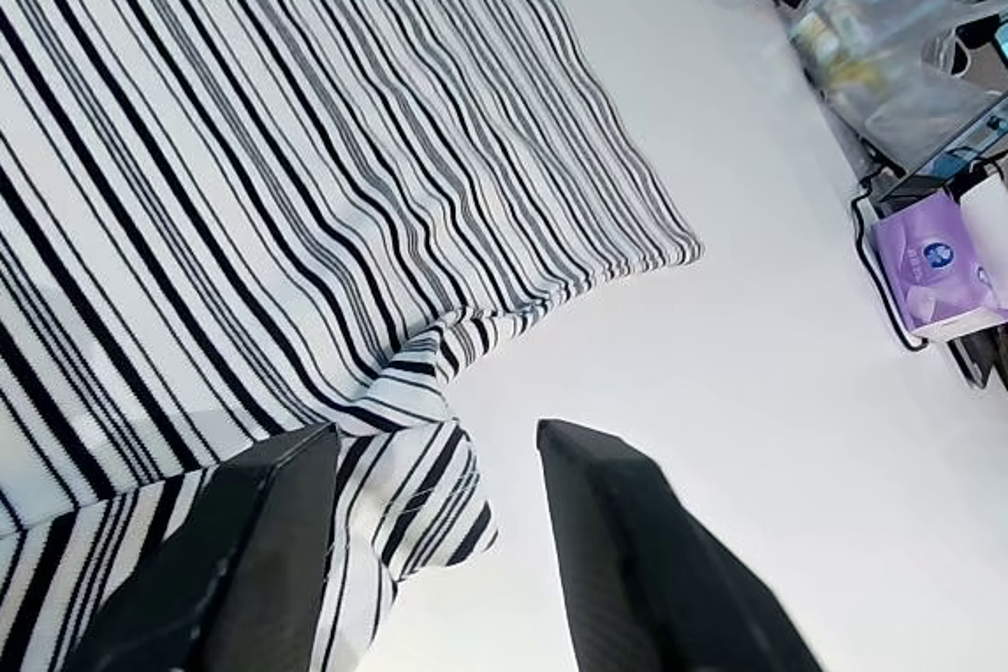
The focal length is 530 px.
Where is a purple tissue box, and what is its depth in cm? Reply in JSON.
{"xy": [947, 301], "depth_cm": 48.5}
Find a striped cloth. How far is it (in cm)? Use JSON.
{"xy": [227, 199], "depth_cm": 15.9}
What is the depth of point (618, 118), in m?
0.312
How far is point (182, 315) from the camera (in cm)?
13.9
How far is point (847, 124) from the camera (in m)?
0.618
